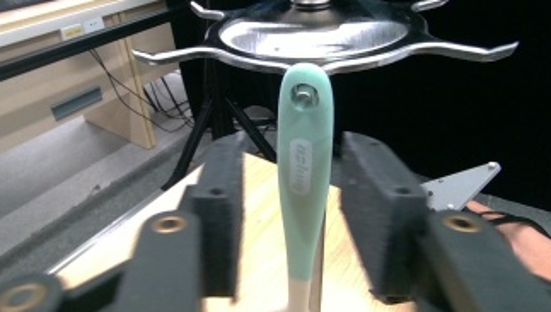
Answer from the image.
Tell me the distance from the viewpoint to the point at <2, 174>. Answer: around 5.5ft
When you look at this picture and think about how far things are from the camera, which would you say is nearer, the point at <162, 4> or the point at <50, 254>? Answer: the point at <50, 254>
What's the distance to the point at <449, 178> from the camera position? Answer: around 1.2ft
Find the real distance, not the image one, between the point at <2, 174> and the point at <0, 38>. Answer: around 2.7ft
